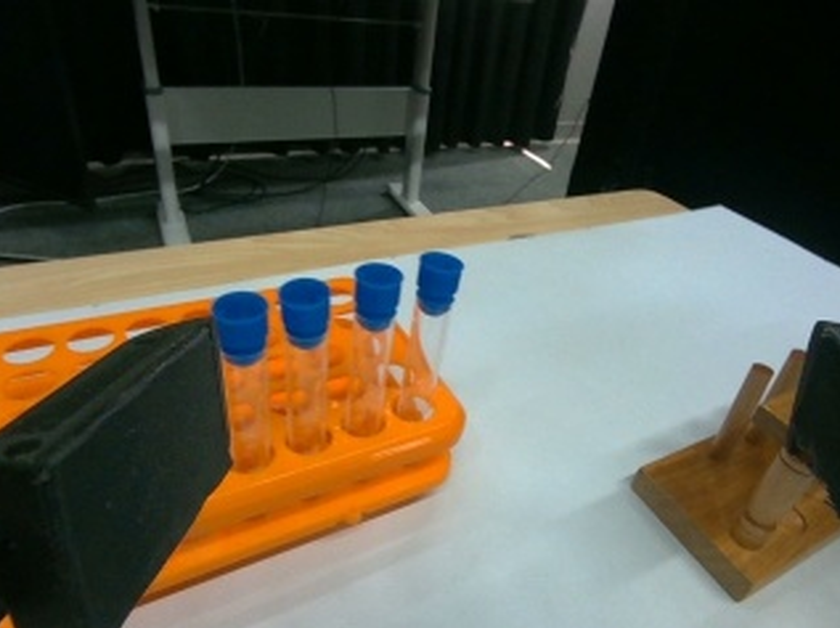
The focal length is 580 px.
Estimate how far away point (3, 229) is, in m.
1.52
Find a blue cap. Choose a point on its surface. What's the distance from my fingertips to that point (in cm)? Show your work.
Where the fingertips would meet: pixel (506, 352), depth ≈ 11.2 cm
Blue cap: pixel (239, 308), depth ≈ 17.1 cm
Ahead = object depth - fingertip depth = 17.1 - 11.2 = 5.9 cm
Right of the fingertips ≈ -7.4 cm
Down from the fingertips ≈ -0.9 cm
Total distance = √(ahead² + right² + down²) = √(5.9² + (-7.4)² + (-0.9)²) = 9.5 cm
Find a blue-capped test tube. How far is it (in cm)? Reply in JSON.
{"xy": [303, 295], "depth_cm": 18.3}
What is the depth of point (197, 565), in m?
0.20
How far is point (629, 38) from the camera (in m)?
1.35
